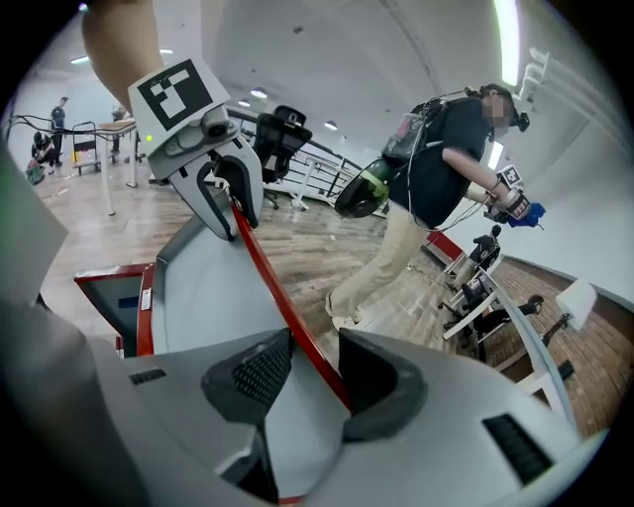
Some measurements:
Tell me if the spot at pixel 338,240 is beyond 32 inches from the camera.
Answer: yes
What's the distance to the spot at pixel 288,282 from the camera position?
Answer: about 102 centimetres
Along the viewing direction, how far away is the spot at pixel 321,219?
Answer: about 223 centimetres
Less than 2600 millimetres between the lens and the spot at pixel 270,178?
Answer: yes
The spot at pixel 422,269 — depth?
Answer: about 249 centimetres
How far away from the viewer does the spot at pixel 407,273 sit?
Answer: about 203 centimetres
